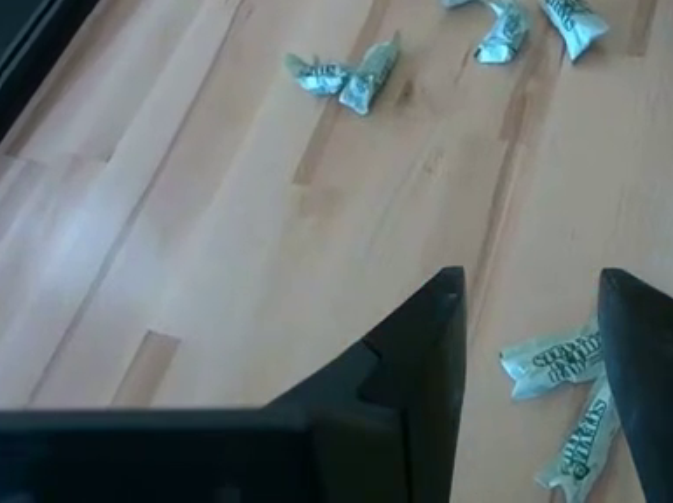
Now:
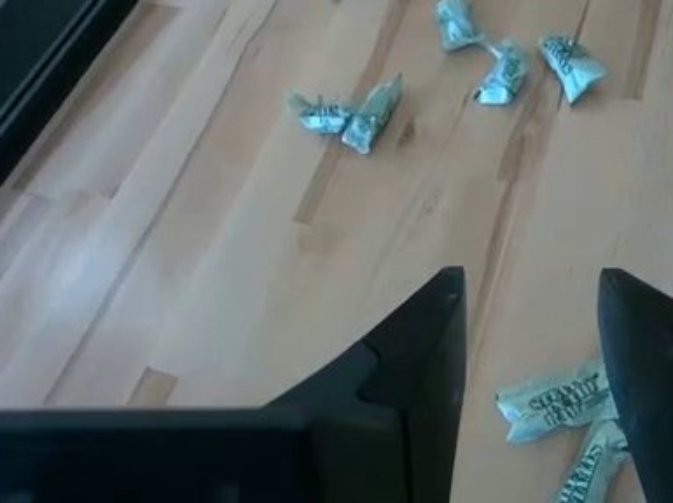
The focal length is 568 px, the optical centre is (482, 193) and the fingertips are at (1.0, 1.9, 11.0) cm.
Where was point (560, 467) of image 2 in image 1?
[564, 422]
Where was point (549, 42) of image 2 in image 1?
out of view
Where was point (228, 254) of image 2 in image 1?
[226, 216]
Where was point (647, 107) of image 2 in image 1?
[651, 63]
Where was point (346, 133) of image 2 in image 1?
[344, 93]
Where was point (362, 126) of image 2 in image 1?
[360, 86]
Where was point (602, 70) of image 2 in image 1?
[604, 26]
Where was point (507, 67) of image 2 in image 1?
[508, 23]
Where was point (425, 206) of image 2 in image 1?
[425, 167]
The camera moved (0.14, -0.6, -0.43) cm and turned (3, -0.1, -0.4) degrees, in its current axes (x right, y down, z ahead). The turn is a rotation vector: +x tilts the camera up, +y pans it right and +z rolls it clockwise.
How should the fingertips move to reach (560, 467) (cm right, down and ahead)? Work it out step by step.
In image 1: (564, 422)
Lens distortion: small
Corrected for the turn = (564, 422) rotated by (-3, 0.1, 0.4) degrees = (565, 458)
Disparity in y = 458 − 467 = -9 px, too small to triangulate
Depth by eye ≈ 23.3 cm
Right of the camera = (x − centre x) × depth / focal length = (560 − 482) × 23.3 / 568 = 3.2 cm
Down from the camera = (y − centre y) × depth / focal length = (467 − 193) × 23.3 / 568 = 11.2 cm
From the fingertips = (right, down, depth) − fingertips = (3.2, 11.2, 23.3) − (1.0, 1.9, 11.0) = (2.2, 9.3, 12.3) cm
Between the fingers? no
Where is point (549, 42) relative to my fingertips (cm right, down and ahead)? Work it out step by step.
In image 1: out of view, so can't triangulate
Depth by eye ≈ 32.8 cm
Right of the camera = (x − centre x) × depth / focal length = (549 − 482) × 32.8 / 568 = 3.9 cm
Down from the camera = (y − centre y) × depth / focal length = (42 − 193) × 32.8 / 568 = -8.7 cm
From the fingertips = (right, down, depth) − fingertips = (3.9, -8.7, 32.8) − (1.0, 1.9, 11.0) = (2.9, -10.6, 21.8) cm
Between the fingers? no
